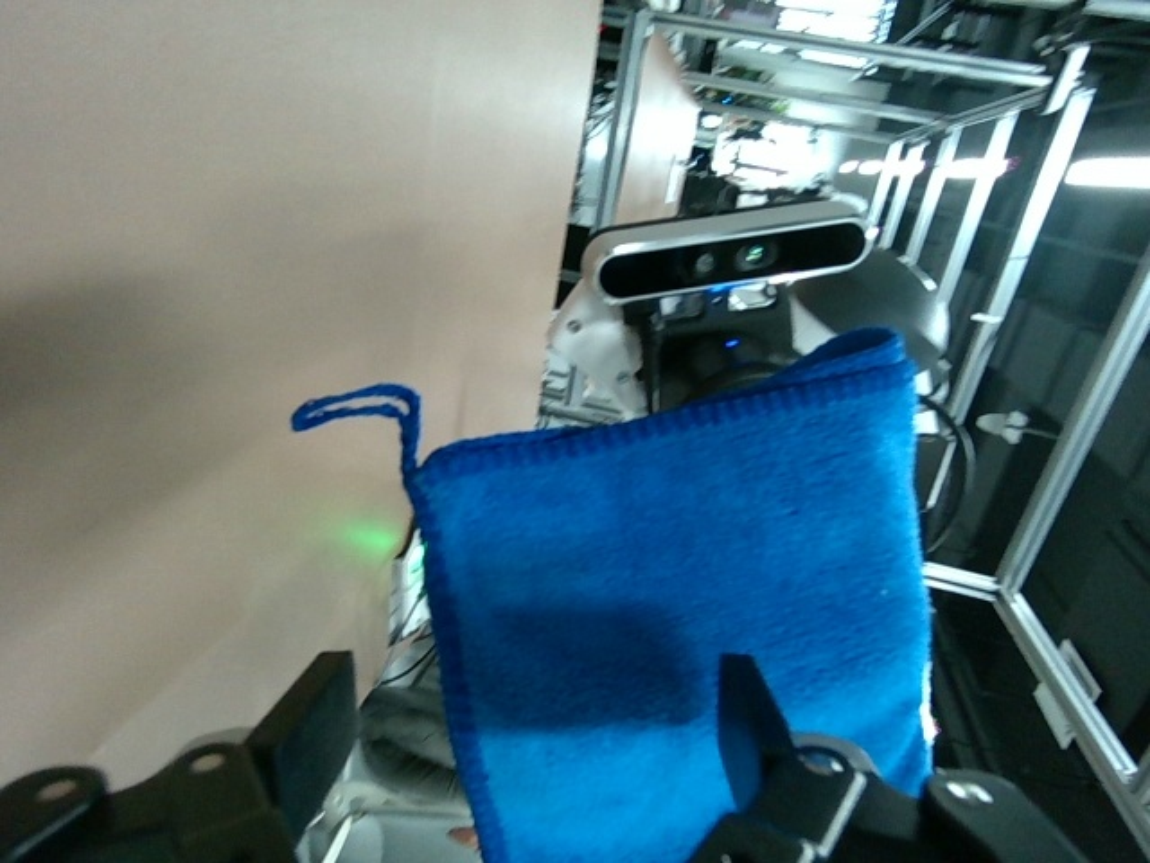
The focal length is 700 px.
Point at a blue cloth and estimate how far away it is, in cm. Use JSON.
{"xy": [608, 558], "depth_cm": 16.5}
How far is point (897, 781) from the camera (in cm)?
16.2
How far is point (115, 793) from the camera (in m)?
0.110
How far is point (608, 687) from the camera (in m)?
0.164
